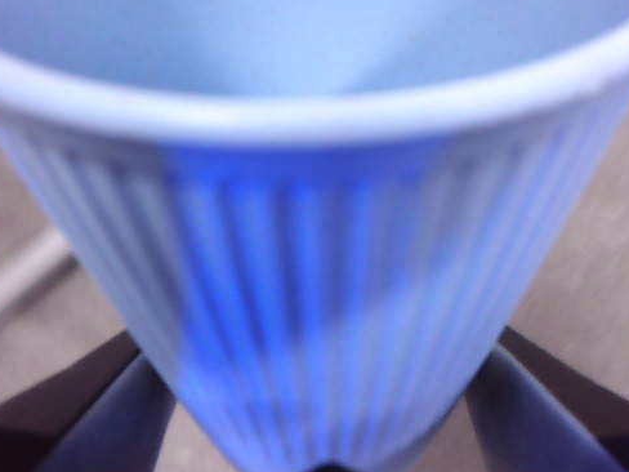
Question: How far back from the lens is the cup at <313, 218>?
A) 5.1 centimeters
B) 9.9 centimeters
C) 37.1 centimeters
D) 19.1 centimeters
Answer: A

Question: Does the point at <223, 74> or the point at <563, 192> sit farther from the camera?
A) the point at <563, 192>
B) the point at <223, 74>
Answer: B

Question: If you stretched a string from the point at <351, 328> straight to the cup at <313, 218>, how long would it be? Report lengths in centimetres.
Answer: 1.8 centimeters

Question: How far into the scene is the point at <523, 409>, counting from the camera?
A) 15.8 centimeters
B) 25.4 centimeters
C) 40.8 centimeters
D) 9.8 centimeters
Answer: D

